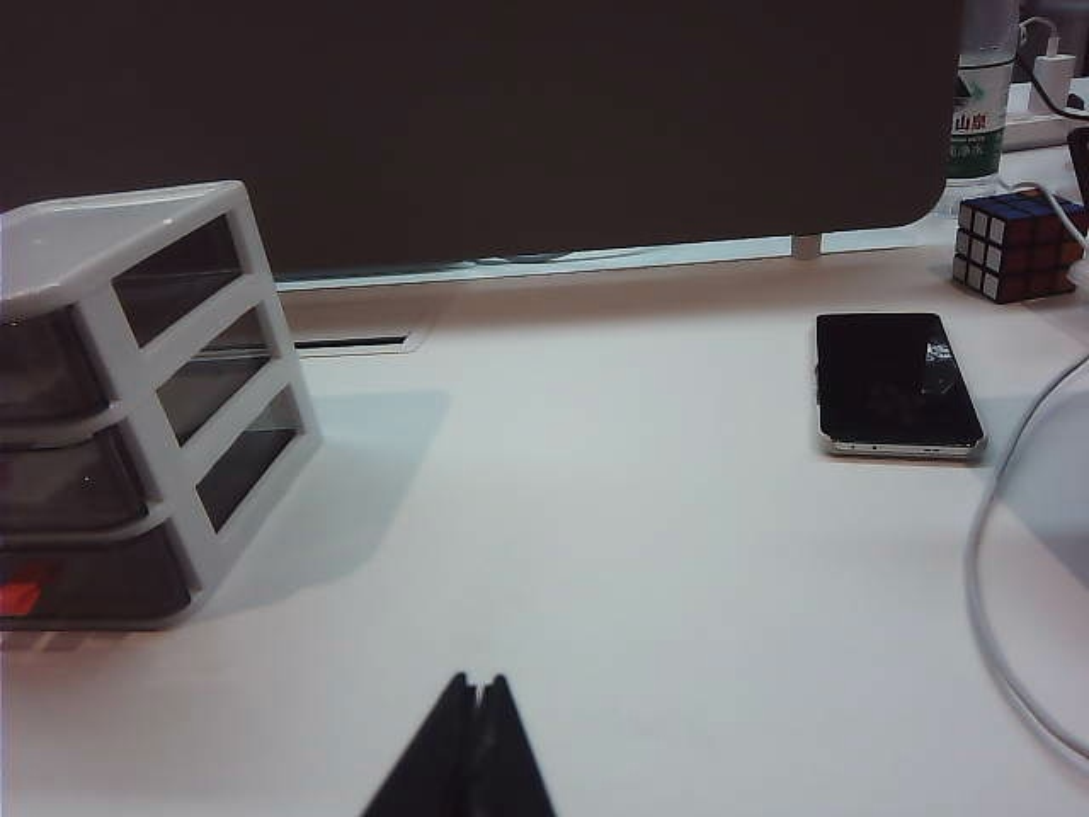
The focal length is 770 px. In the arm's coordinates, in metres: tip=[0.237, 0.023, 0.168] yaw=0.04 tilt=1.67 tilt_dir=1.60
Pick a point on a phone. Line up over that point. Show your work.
Phone: pixel (892, 380)
Where the gripper would land: below the image
Gap right in the image ≈ 0.184 m
Gap up in the image ≈ 0.341 m
Image right, in the arm's axes = (cos(yaw), sin(yaw)) = (cos(0.04), sin(0.04)) = (0.999, 0.040)
Image up, in the arm's axes = (-sin(yaw), cos(yaw)) = (-0.040, 0.999)
Move = gap right · image right + gap up · image up = 0.184 · (0.999, 0.040) + 0.341 · (-0.040, 0.999) = (0.170, 0.348) m
Target = tip + move = (0.237, 0.023) + (0.170, 0.348) = (0.407, 0.371) m
Length of the move = √(0.170² + 0.348²) = 0.387 m
Lined up to begin with (within 0.02 m)? 0.387 ≥ 0.02, so no
